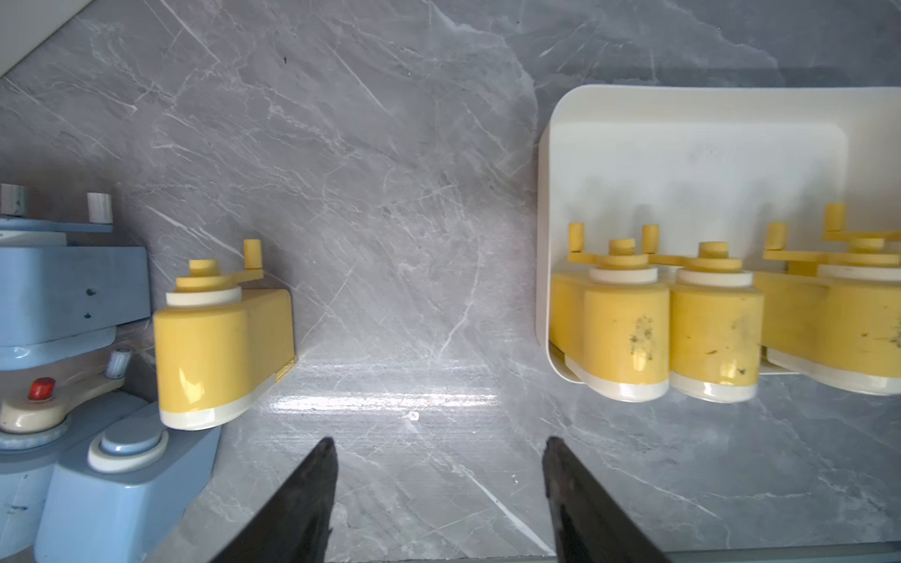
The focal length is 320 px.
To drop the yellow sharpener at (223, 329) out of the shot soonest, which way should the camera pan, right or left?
right
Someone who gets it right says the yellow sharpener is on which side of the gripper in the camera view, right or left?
left
